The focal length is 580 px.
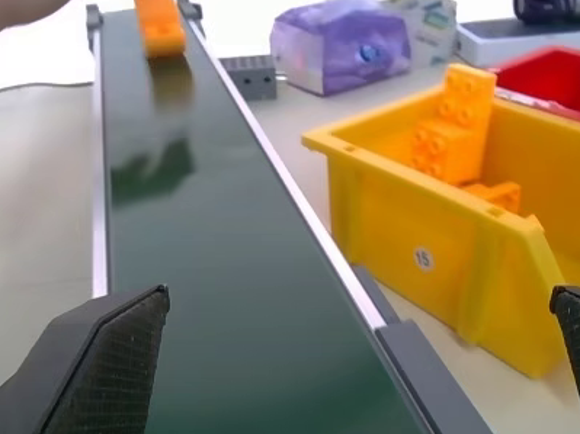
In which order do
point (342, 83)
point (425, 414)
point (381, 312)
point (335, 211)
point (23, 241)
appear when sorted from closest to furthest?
point (425, 414) → point (381, 312) → point (335, 211) → point (23, 241) → point (342, 83)

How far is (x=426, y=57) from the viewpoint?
0.652 m

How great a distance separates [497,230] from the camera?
0.750 feet

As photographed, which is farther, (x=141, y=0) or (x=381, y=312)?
(x=141, y=0)

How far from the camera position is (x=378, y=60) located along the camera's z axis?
606mm

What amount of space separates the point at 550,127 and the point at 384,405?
0.736ft

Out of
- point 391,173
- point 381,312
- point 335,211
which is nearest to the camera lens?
point 381,312

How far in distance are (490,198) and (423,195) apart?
9.1cm

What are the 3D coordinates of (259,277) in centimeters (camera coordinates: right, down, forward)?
(-1.1, 2.2, 21.0)

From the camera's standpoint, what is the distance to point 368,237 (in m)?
0.313

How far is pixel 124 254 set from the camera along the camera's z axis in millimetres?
230

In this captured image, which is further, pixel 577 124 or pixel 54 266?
pixel 54 266

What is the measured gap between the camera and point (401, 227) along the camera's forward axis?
0.933ft

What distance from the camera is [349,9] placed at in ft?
1.964

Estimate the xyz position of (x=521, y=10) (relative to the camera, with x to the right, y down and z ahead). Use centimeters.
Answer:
(27.7, -24.8, 69.1)

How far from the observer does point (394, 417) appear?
0.149m

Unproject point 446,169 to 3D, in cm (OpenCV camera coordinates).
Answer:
(9.4, -2.9, 34.4)

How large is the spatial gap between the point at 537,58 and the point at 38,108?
0.471 metres

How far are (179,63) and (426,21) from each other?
30.7cm

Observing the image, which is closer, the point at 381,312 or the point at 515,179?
the point at 381,312

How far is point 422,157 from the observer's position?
0.356 metres

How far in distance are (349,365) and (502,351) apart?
127 mm
